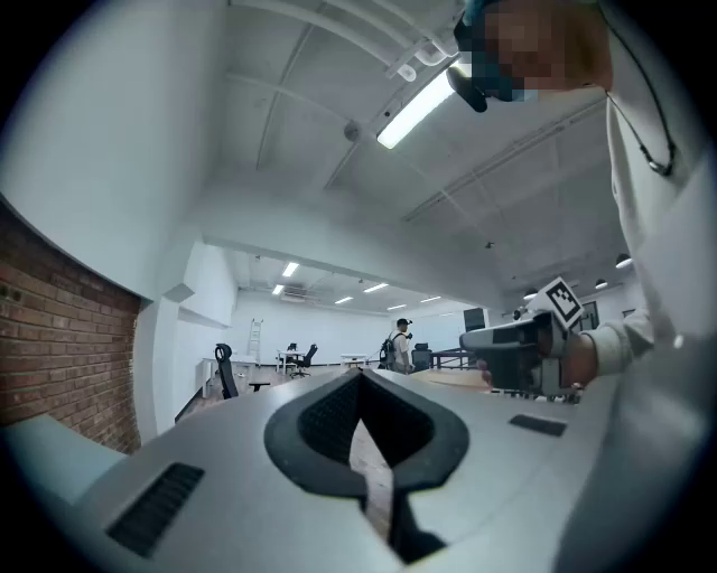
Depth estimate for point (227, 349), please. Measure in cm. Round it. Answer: 140 centimeters, roughly.
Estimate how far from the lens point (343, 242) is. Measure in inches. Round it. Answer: The camera is 86 inches from point (343, 242).
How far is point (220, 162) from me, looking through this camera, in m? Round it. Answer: Depth: 1.42 meters.
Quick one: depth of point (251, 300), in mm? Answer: I'd estimate 6050 millimeters.
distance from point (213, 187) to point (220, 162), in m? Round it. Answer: About 0.41 meters apart.
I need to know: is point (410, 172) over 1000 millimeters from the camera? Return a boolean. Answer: true
